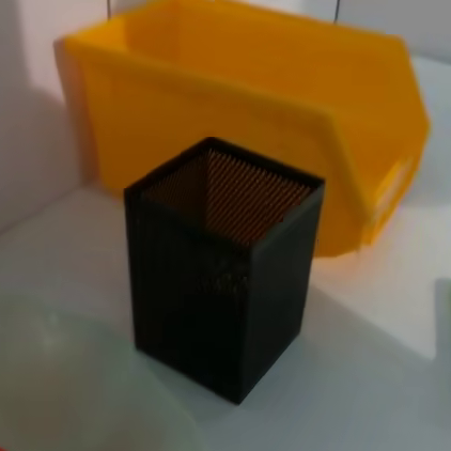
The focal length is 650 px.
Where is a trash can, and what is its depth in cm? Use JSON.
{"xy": [260, 107], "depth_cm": 38.0}
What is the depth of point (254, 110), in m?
0.38
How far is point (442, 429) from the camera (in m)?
0.34
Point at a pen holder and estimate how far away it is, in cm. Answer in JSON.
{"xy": [220, 268], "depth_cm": 29.5}
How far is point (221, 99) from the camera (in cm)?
39.1
